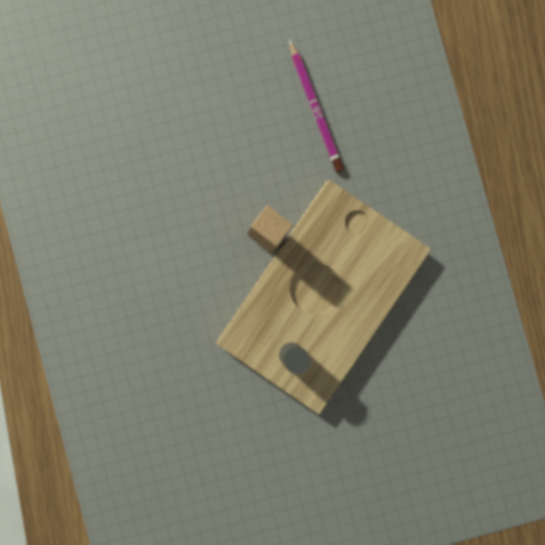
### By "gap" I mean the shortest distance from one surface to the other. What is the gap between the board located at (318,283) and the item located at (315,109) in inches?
0.4 inches

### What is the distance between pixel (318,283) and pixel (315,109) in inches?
5.4 inches

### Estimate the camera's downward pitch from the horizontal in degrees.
85°

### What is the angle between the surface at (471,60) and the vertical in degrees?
90°

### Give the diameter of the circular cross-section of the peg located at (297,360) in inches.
0.8 inches

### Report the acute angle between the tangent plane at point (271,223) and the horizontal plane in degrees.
0°

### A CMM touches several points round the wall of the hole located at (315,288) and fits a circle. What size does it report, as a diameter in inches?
1.6 inches

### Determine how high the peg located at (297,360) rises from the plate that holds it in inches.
1.3 inches

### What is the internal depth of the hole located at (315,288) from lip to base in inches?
0.2 inches

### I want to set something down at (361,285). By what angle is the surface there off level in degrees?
0°

